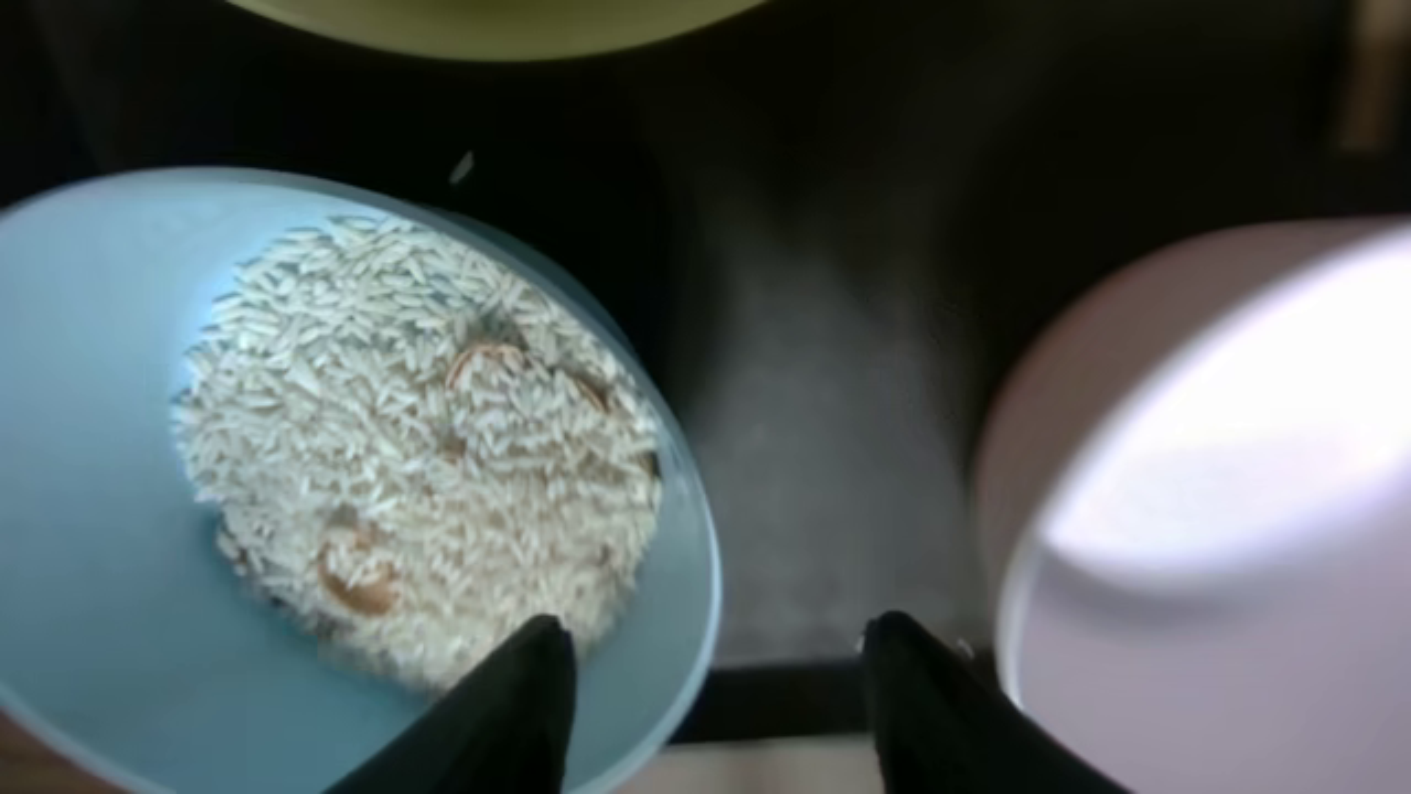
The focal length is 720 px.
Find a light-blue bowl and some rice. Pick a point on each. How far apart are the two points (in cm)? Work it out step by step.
Light-blue bowl: at (159, 673), depth ≈ 12.9 cm
Rice: at (419, 422), depth ≈ 13.2 cm
Gap in the image plane ≈ 6.5 cm
Depth gap = 13.2 - 12.9 = 0.3 cm
Total distance = √(gap in the image plane² + depth gap²) = √(6.5² + 0.3²) = 6.5 cm
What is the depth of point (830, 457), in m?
0.15
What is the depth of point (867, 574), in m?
0.16
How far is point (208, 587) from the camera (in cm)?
13.8
